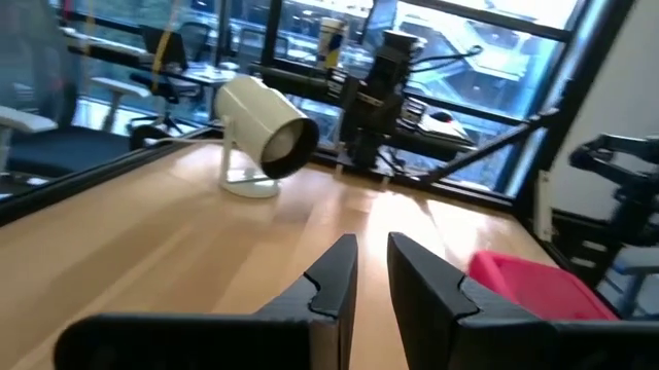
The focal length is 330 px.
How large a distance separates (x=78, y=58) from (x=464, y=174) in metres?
2.160

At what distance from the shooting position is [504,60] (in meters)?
3.050

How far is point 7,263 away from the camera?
0.973ft

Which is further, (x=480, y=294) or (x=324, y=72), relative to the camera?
(x=324, y=72)

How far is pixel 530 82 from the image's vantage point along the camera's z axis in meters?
3.074

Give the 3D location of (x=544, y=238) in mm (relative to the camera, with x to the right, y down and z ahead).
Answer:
(414, 99, 647)

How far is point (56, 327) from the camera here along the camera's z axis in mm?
252

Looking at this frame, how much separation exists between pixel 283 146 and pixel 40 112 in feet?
4.679

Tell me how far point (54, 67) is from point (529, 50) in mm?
3464

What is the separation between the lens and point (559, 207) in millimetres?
784

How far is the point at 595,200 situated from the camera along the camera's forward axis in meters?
0.774

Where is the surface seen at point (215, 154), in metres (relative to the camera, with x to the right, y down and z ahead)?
(-0.238, -0.069, 0.680)

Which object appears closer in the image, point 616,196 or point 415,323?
point 415,323

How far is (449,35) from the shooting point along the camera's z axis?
10.038ft

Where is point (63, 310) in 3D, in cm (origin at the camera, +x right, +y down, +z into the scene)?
(-21.7, 9.9, 26.6)

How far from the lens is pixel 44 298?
27.2 centimetres

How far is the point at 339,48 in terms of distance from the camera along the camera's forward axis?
131.7 centimetres

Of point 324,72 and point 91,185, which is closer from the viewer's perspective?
point 91,185

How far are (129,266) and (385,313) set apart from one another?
0.879 feet

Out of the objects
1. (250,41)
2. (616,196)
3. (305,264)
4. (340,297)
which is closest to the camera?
(340,297)

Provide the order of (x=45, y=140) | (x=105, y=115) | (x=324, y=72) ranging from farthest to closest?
1. (x=105, y=115)
2. (x=45, y=140)
3. (x=324, y=72)

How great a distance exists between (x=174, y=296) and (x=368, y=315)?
0.192 metres

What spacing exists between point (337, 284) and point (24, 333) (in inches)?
11.71
